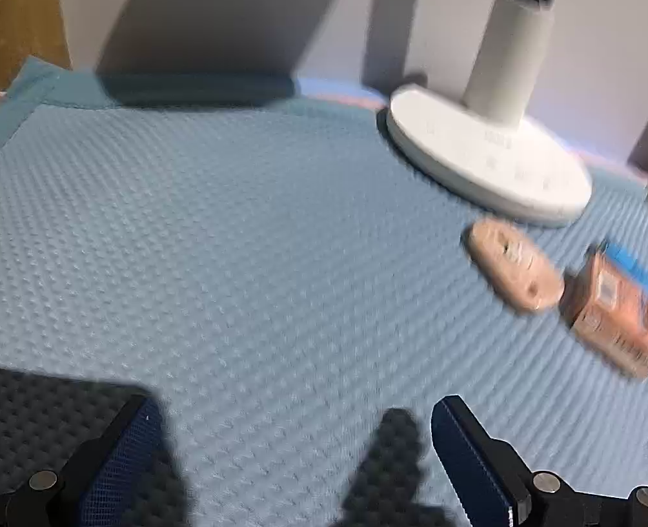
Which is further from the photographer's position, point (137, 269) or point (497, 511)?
point (137, 269)

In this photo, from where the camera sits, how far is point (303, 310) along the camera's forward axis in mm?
143

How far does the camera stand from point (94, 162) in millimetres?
188

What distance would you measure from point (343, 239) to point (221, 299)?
0.195 ft

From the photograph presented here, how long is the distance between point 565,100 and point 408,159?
0.224 meters

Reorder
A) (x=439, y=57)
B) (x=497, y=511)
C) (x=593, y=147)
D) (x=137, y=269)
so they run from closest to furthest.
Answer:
1. (x=497, y=511)
2. (x=137, y=269)
3. (x=439, y=57)
4. (x=593, y=147)

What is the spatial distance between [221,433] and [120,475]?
38 mm

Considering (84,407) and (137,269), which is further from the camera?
(137,269)

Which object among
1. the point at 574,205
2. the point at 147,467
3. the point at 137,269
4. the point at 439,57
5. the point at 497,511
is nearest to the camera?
the point at 497,511

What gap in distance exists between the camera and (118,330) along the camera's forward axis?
125 mm

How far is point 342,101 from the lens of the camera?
0.896 ft

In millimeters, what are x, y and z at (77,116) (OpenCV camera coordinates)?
(-164, -104, 219)

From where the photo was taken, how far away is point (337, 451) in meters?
0.110

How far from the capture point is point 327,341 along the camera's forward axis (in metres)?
0.136

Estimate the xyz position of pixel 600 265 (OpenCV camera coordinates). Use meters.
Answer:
(0.139, -0.002, 0.164)

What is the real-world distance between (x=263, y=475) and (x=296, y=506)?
1.3 cm

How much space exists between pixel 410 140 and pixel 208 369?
168 mm

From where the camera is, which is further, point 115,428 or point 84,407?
point 84,407

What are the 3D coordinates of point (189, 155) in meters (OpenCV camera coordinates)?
(-0.071, -0.059, 0.200)

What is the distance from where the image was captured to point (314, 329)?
0.454 feet

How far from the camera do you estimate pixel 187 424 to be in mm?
108

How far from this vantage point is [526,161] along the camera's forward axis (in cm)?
22.5

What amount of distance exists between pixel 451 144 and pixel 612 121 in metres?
0.260
